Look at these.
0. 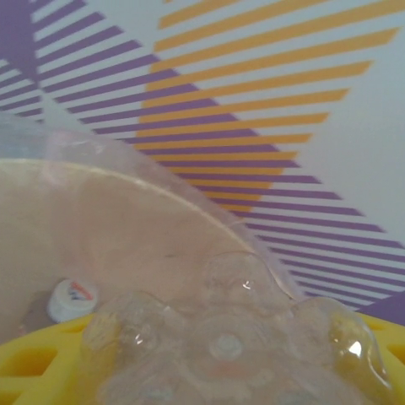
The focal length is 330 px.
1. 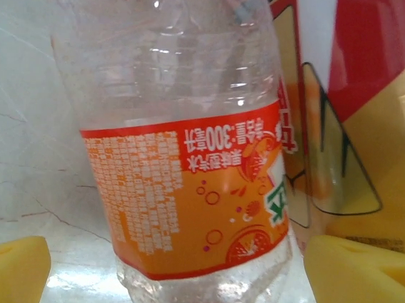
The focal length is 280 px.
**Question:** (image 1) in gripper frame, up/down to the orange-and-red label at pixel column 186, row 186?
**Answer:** up by 3.4 cm

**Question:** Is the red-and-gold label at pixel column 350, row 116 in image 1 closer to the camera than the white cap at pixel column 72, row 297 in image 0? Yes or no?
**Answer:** yes

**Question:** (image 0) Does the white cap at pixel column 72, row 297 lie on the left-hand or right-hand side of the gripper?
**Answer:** left

